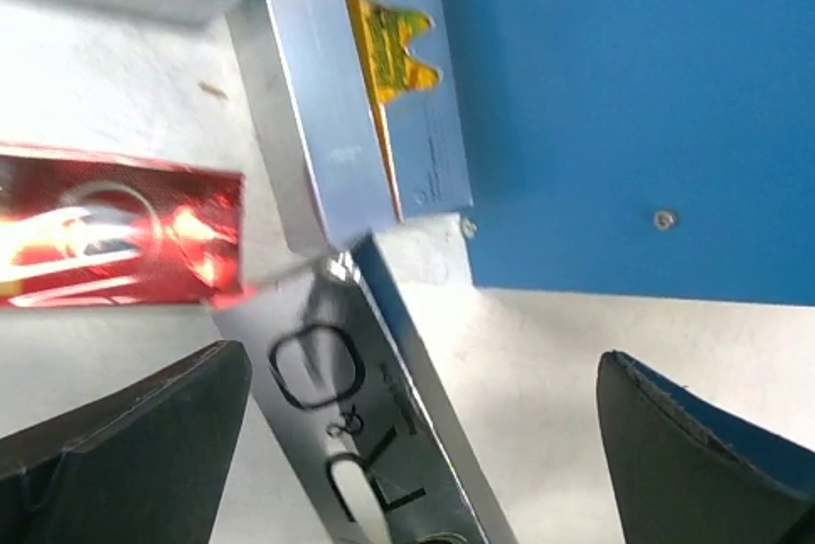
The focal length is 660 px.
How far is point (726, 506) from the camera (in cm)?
8.3
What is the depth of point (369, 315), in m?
0.18
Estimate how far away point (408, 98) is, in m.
0.31
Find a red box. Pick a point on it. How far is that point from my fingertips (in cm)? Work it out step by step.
Where the fingertips would meet: pixel (420, 363), depth ≈ 14.9 cm
Red box: pixel (14, 224), depth ≈ 21.6 cm
Ahead = object depth - fingertip depth = 21.6 - 14.9 = 6.7 cm
Right of the fingertips ≈ -13.6 cm
Down from the fingertips ≈ -3.8 cm
Straight-line distance = √(ahead² + right² + down²) = √(6.7² + (-13.6)² + (-3.8)²) = 15.6 cm
